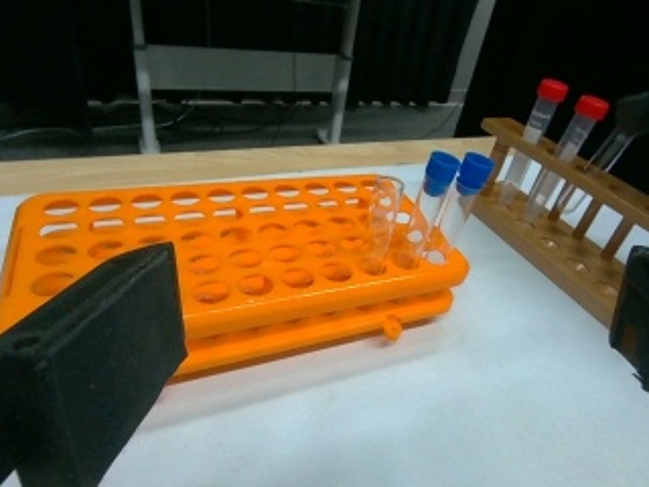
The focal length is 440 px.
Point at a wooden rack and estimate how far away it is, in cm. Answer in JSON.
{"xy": [581, 264], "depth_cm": 36.0}
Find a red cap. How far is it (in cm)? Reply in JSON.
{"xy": [552, 88], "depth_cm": 34.6}
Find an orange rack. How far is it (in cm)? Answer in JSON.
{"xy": [280, 297], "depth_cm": 22.2}
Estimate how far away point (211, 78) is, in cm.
163.0
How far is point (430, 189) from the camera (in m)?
0.230
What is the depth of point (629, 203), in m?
0.299
